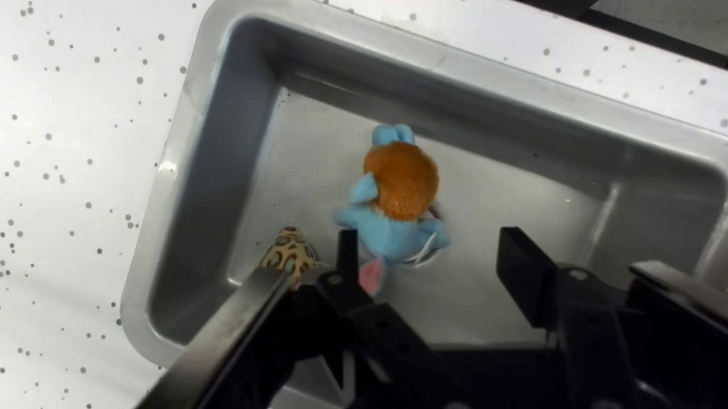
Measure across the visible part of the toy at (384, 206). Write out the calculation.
True size: about 5.9 cm
Edges: (339, 224), (437, 186)
Size in the image = sqrt((437 - 339)^2 + (224 - 186)^2) = 105 px
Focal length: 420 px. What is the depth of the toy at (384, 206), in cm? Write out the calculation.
Depth = focal length * true size / size in the image = 420 * 5.9 / 105 = 23.6 cm
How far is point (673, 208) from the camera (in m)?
0.200
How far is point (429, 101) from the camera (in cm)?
22.7
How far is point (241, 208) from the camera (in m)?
0.265
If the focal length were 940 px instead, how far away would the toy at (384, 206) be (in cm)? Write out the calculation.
Depth = focal length * true size / size in the image = 940 * 5.9 / 105 = 52.8 cm
